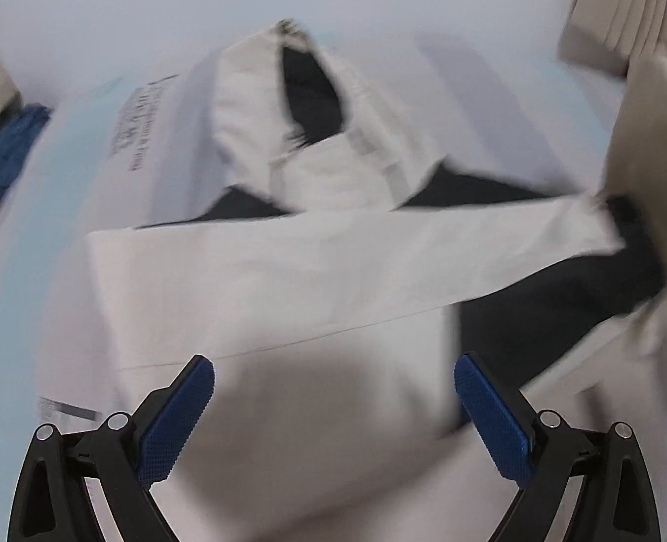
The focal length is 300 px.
nearer the camera, point (324,133) or point (418,450) ... point (418,450)
straight-line distance point (374,146) to point (324,133) ... 6cm
camera-nearest of point (551,420) and point (374,146) ... point (551,420)
point (157,101) ↔ point (418,450) distance ... 57cm
farther from camera (point (332,201) vs point (157,101)) ... point (157,101)
point (175,501) distance from viewpoint ... 14cm
3D dist point (551,420) to point (175,501) ... 21cm
